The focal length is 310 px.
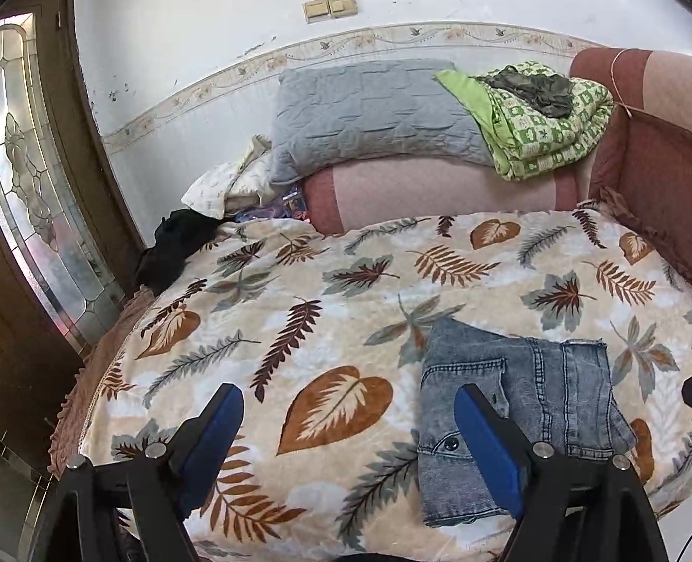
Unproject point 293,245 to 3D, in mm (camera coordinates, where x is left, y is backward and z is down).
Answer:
(133, -767, -90)

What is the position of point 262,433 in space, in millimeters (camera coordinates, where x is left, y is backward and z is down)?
(106, -341, 190)

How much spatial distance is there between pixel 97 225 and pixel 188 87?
65.5 centimetres

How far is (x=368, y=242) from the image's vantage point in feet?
2.361

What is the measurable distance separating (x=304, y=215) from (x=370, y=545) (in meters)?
0.799

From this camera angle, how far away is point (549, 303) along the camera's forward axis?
1.409 feet

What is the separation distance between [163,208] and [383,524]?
1393 millimetres

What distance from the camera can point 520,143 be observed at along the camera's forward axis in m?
0.573

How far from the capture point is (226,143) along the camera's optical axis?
1009mm

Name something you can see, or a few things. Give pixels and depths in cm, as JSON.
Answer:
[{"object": "leaf blanket", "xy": [338, 311], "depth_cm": 52.6}, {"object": "folded denim pants", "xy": [518, 401], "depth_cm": 25.4}]

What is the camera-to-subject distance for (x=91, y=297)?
88.5 centimetres

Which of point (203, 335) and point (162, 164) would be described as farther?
point (162, 164)

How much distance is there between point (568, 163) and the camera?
0.694 meters

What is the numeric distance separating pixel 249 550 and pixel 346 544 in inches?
4.68

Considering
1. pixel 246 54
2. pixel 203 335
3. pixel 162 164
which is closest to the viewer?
pixel 203 335

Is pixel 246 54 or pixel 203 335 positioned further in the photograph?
pixel 246 54

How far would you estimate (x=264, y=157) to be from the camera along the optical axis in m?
0.860

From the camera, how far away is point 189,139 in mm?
1004
